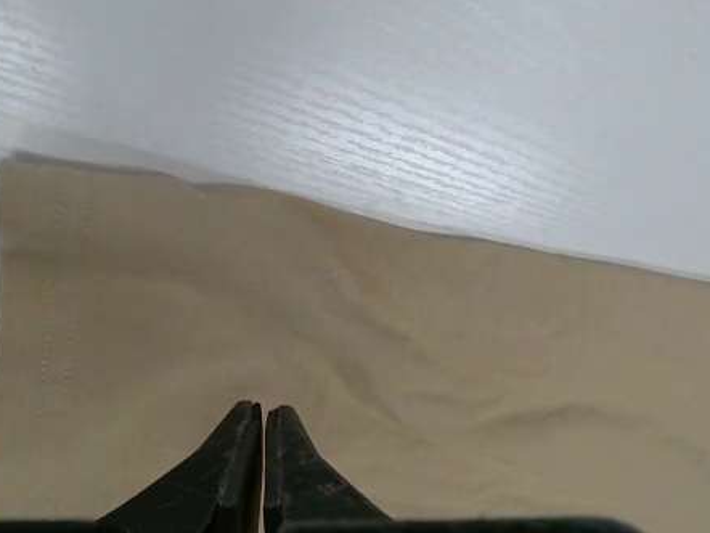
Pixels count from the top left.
The tan cloth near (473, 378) is at a depth of 229 millimeters.
To line up with the tan cloth, the gripper must shift right.
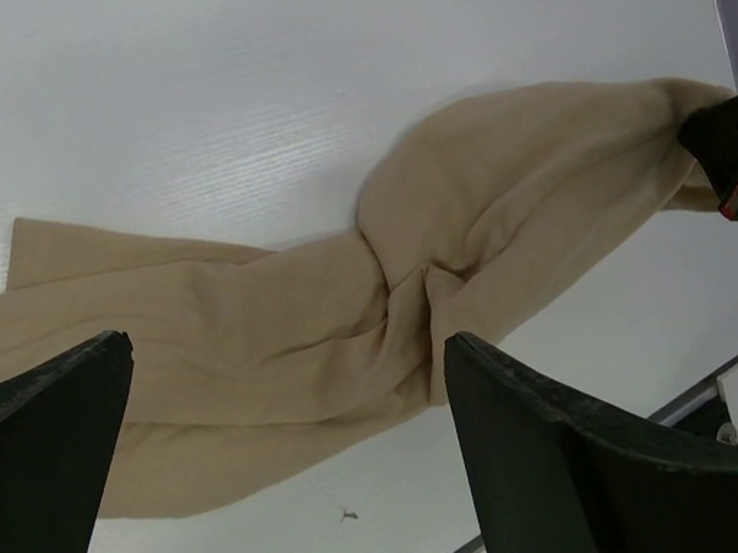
The tan cloth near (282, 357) is at a depth of 350 millimeters.
To line up with the tan cloth, the gripper must shift left.
